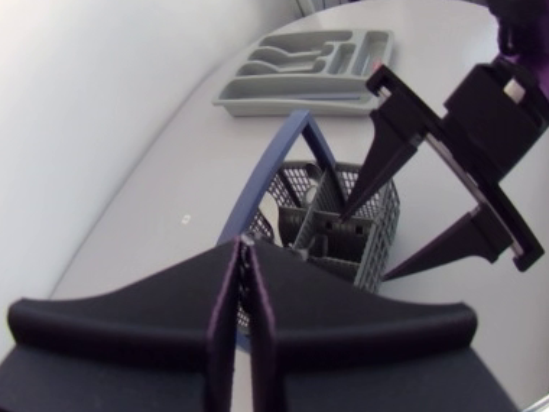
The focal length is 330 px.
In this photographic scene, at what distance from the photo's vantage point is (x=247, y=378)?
0.377 meters

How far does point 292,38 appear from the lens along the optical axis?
767 millimetres

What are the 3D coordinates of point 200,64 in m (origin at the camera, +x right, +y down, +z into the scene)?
(-0.220, -0.425, 0.902)

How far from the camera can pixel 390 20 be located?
0.721 m

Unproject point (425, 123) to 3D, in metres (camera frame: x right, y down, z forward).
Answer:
(0.091, -0.046, 0.176)

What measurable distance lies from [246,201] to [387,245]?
20.6cm

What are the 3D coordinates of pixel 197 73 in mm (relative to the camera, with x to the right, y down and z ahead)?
(-227, -395, 899)

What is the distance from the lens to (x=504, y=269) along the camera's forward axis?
32.6 centimetres

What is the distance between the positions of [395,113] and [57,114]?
683 millimetres

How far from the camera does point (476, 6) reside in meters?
0.628

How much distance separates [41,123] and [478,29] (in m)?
1.010

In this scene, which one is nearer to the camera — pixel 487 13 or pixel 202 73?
pixel 487 13

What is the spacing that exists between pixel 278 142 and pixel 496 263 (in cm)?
30.8

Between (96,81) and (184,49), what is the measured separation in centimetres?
30.3

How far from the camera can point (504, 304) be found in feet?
0.998

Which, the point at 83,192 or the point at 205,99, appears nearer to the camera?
the point at 83,192

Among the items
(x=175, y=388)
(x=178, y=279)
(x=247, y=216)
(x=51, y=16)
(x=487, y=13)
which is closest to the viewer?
(x=175, y=388)

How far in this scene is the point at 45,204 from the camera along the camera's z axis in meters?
0.589

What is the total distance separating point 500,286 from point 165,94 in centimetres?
85.7

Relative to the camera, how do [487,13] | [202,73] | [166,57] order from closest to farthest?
[487,13] < [166,57] < [202,73]

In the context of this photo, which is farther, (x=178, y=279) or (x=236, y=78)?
(x=236, y=78)

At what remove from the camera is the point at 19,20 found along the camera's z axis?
0.442m

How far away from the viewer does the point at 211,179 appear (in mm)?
622
